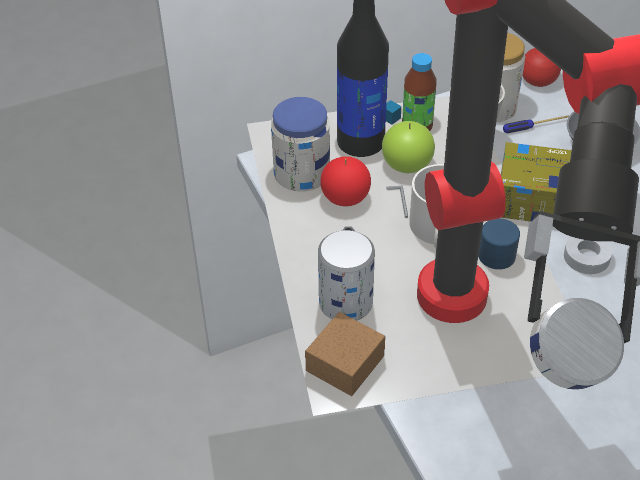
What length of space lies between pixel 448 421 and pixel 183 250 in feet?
5.163

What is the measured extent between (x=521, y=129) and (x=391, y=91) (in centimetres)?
55.1

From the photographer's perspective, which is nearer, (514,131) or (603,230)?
(603,230)

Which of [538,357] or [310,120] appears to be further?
[310,120]

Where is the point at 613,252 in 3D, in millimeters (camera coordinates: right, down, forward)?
(419, 18, 1493)

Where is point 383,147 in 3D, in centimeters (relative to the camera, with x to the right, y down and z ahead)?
(9.6, -14.0, 158.4)

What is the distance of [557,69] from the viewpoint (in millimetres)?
1714

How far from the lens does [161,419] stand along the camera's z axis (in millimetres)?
2412

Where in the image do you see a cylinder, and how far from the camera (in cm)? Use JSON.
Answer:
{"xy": [499, 243], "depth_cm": 143.7}

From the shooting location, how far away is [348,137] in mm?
1616

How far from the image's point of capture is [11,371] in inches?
98.82

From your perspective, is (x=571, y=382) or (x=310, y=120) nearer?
(x=571, y=382)

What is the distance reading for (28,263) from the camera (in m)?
2.749

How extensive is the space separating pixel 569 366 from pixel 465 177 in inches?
12.73

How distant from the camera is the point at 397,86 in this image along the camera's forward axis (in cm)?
217.1

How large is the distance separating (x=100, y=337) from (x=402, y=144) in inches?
50.21

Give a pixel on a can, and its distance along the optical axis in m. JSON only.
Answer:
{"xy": [346, 274], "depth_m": 1.335}

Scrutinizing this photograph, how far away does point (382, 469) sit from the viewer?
2.315 meters

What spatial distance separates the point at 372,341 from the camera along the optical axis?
133.3cm
